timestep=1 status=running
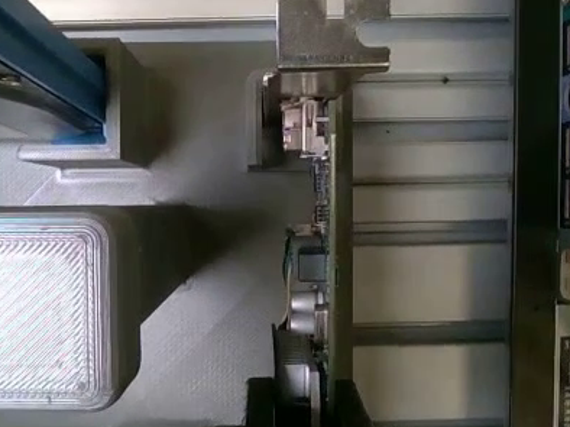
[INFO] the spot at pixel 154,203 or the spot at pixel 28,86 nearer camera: the spot at pixel 28,86
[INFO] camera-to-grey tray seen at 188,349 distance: 0.220 m
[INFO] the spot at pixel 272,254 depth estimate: 0.223 m
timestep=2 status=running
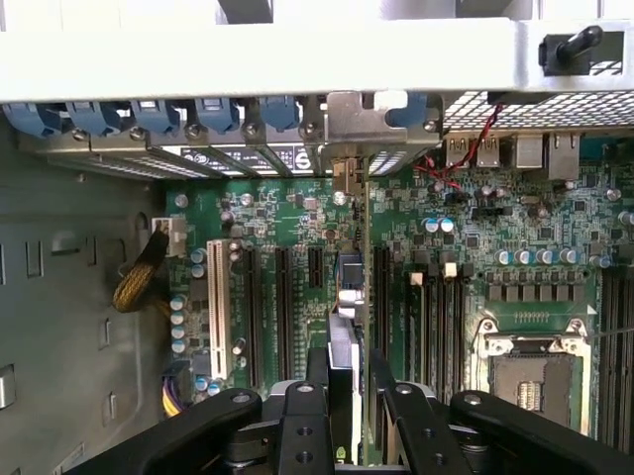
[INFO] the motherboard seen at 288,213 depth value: 0.248 m
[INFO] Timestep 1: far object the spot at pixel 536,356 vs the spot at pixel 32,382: the spot at pixel 536,356
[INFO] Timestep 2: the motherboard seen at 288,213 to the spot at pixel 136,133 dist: 0.123 m
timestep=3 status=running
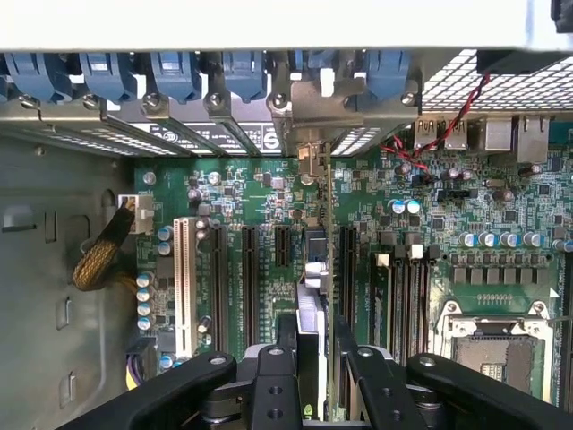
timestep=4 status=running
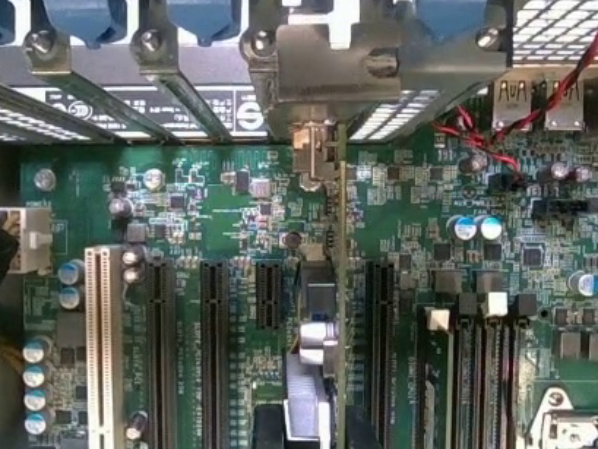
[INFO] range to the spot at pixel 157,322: 0.211 m
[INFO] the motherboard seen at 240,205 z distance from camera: 0.218 m
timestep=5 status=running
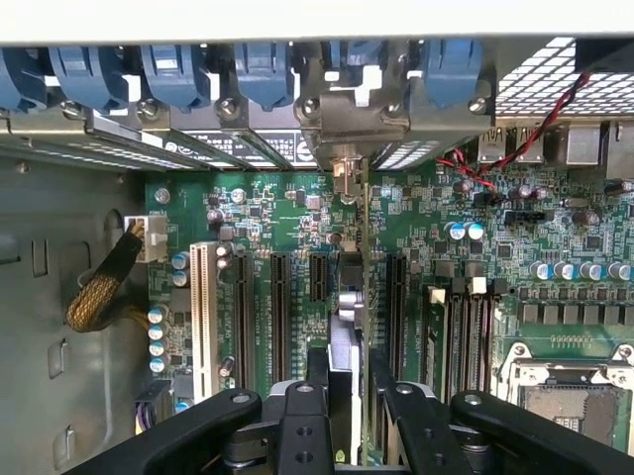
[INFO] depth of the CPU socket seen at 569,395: 0.208 m
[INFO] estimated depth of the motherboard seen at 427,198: 0.206 m
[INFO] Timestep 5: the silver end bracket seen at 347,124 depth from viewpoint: 0.098 m
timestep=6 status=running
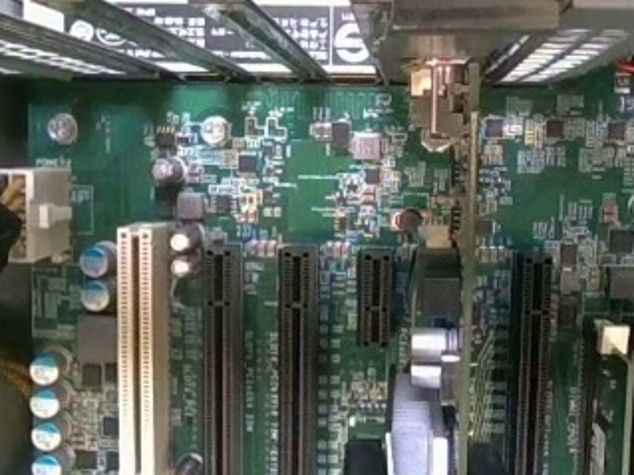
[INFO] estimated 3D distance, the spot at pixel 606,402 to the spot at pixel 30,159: 0.170 m
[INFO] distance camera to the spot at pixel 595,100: 0.200 m
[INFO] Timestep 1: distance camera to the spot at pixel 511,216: 0.215 m
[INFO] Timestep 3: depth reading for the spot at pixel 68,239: 0.173 m
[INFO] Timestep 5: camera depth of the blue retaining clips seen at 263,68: 0.083 m
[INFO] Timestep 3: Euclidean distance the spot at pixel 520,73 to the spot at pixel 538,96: 0.083 m
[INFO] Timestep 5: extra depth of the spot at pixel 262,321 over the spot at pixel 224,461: 0.123 m
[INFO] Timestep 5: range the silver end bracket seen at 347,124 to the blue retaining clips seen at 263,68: 0.025 m
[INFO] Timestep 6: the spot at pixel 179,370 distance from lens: 0.219 m
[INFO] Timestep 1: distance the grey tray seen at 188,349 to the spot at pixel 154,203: 0.059 m
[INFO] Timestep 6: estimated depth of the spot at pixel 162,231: 0.207 m
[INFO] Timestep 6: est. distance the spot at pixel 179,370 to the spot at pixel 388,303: 0.061 m
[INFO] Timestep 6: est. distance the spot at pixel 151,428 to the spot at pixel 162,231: 0.052 m
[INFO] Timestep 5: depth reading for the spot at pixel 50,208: 0.153 m
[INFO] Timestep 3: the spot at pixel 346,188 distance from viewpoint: 0.224 m
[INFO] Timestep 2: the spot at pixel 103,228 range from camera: 0.195 m
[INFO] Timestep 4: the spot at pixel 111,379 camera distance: 0.206 m
